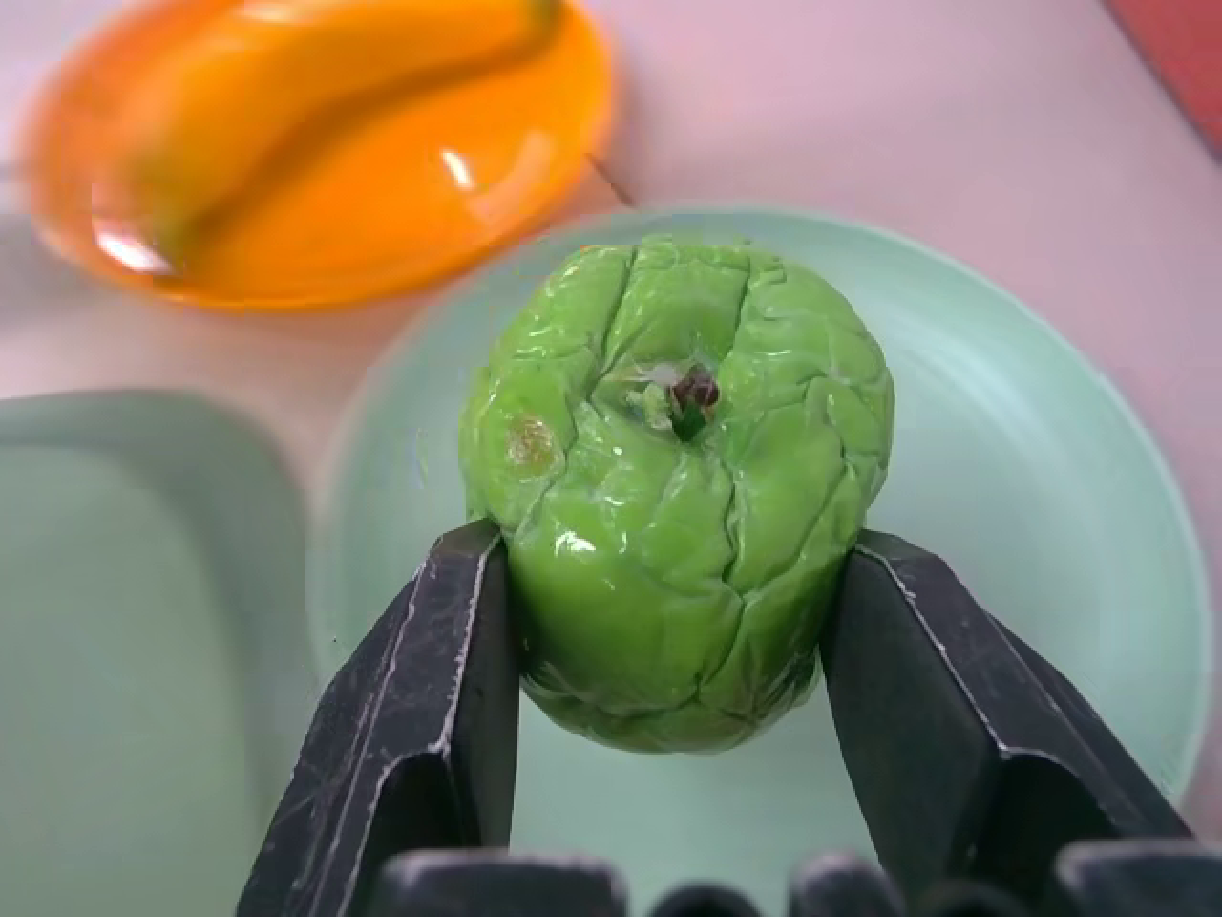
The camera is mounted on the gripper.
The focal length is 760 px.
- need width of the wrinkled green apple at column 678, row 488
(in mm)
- 48 millimeters
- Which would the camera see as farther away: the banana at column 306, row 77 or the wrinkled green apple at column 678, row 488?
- The banana
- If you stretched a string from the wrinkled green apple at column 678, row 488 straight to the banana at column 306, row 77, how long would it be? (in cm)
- 24.5 centimeters
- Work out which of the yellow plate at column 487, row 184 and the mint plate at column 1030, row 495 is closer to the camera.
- The mint plate
